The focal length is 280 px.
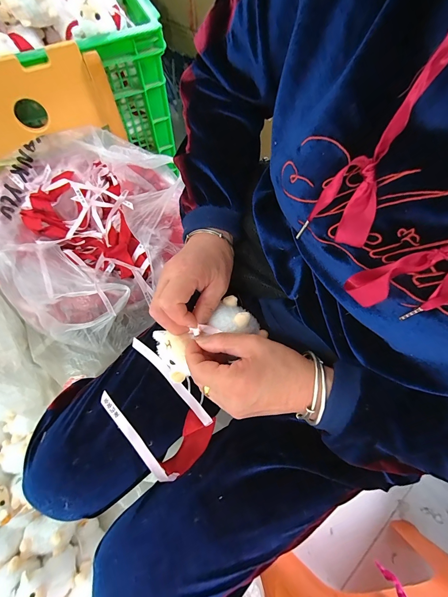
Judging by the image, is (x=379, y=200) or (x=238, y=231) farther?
(x=238, y=231)

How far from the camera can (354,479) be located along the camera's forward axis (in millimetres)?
309

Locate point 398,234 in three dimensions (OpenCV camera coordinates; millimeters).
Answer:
(118, -43, 190)

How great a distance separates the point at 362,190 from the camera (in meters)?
0.192

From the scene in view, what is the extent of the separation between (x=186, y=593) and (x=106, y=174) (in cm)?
63.2

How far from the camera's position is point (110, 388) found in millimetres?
316

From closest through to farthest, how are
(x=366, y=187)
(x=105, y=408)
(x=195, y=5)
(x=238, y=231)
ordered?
(x=366, y=187) < (x=105, y=408) < (x=238, y=231) < (x=195, y=5)

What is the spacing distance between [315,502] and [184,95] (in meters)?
0.488

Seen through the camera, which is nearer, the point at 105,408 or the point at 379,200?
the point at 379,200

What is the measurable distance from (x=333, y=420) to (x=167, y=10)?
3.338 ft

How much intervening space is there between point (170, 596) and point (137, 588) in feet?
0.096

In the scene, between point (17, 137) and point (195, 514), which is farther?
point (17, 137)

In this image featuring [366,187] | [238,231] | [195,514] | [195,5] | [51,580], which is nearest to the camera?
[366,187]

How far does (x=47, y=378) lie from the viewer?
1.842ft

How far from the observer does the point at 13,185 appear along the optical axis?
0.536 metres

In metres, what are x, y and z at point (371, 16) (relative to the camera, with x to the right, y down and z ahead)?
(0.085, -0.163, 0.164)

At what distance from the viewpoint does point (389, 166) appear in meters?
0.182

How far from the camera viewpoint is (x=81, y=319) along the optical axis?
0.522 metres

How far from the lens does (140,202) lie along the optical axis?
1.707ft

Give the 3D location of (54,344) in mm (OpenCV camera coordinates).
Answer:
(-332, 89, 553)

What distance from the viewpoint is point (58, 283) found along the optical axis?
0.519 meters

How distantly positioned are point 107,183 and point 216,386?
1.632ft

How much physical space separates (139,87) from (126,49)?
0.253 feet
